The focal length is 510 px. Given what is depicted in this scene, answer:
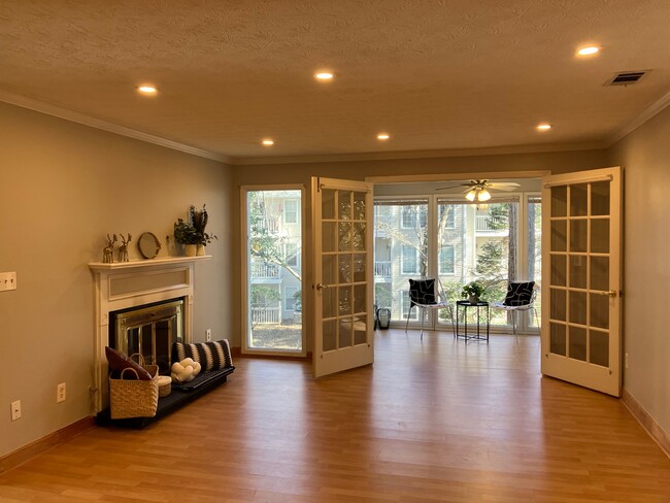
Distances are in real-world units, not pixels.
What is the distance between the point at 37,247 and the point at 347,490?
2.53 metres

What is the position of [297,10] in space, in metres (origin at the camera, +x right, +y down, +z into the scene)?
(-0.15, -0.96, 2.03)

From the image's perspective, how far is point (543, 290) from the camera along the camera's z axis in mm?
5156

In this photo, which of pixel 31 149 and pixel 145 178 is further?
pixel 145 178

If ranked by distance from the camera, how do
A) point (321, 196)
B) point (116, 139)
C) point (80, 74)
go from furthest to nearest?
point (321, 196), point (116, 139), point (80, 74)

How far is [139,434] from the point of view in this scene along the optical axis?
12.2ft

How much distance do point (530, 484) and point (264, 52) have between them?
2.77m

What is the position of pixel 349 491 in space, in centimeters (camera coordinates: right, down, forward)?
(8, 135, 286)

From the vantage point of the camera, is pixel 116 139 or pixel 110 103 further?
pixel 116 139

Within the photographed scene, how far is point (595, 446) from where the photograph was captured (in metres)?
3.45

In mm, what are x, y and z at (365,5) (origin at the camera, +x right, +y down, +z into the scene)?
(119, -964, 1991)

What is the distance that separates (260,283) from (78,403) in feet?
8.94

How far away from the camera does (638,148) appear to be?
407cm

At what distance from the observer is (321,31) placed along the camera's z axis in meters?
2.23

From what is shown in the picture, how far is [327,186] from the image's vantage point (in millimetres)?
5156

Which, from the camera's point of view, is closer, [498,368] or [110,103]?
[110,103]

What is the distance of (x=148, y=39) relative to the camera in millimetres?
2318

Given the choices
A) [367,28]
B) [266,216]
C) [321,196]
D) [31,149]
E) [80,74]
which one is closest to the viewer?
[367,28]

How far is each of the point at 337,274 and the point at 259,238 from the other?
4.41 feet

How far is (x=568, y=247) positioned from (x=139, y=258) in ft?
13.0

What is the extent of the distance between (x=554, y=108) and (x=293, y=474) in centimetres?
307

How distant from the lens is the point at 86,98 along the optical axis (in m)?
3.31

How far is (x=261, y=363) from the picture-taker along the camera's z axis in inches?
230
